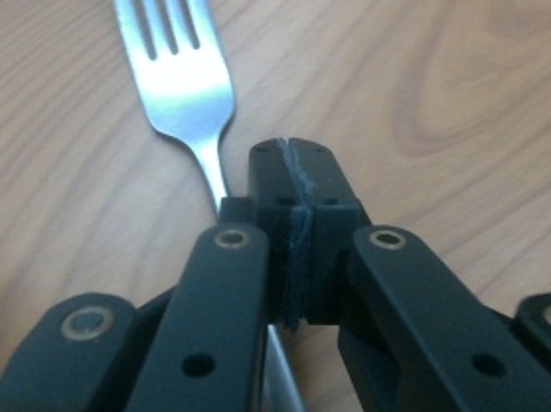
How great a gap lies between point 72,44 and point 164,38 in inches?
0.96

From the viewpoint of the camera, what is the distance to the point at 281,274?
0.085 m

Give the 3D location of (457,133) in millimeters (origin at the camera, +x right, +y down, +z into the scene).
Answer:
(51, -20, 123)

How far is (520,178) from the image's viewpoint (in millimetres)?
124

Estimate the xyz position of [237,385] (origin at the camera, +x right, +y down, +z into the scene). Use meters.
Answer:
(-0.004, 0.021, 0.049)

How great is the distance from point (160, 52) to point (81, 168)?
3.7 centimetres

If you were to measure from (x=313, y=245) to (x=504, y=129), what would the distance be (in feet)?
0.255

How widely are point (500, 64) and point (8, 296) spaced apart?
0.483 feet

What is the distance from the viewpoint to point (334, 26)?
0.123 metres

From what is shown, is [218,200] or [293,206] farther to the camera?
[218,200]

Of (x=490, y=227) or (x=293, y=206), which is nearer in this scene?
(x=293, y=206)

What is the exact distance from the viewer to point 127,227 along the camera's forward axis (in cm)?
10.6

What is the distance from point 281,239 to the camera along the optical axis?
0.273ft

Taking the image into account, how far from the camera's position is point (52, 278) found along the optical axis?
0.102 m

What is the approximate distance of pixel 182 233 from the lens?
10.8 centimetres

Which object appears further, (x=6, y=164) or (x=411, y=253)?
(x=6, y=164)

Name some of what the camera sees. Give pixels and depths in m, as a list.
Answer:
- fork (178, 77): 0.113 m

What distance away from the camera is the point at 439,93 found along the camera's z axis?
0.407 ft
